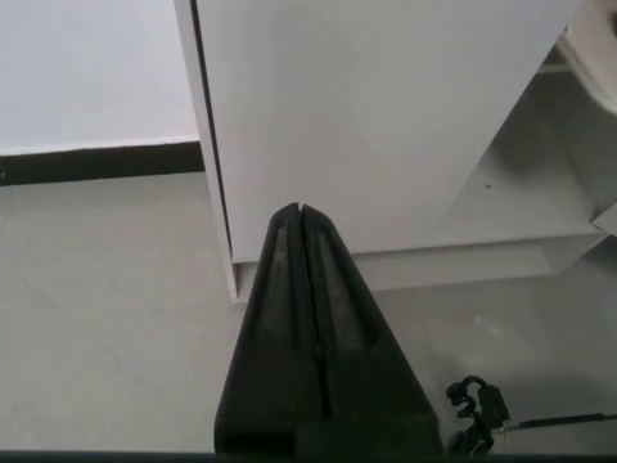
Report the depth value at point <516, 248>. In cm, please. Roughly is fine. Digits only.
58
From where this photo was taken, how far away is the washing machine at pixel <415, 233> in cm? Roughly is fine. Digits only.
not in view
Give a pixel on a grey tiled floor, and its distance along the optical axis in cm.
<10, 322>, 48 centimeters
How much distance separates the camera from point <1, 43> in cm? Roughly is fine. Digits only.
42
